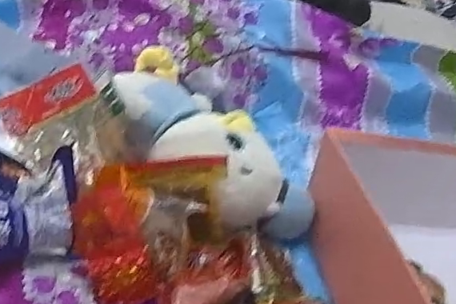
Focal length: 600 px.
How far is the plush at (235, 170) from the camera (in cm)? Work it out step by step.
Real size ≈ 25.4 cm
Opposite edges: (120, 74), (307, 230)
Apparent size = √((307 − 120)² + (230 − 74)²) = 244 px
Distance from the camera = focal length × real size / apparent size = 600 × 25.4 / 244 = 62.5 cm
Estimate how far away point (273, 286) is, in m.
0.544
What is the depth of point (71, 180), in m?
0.545
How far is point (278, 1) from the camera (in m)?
0.862
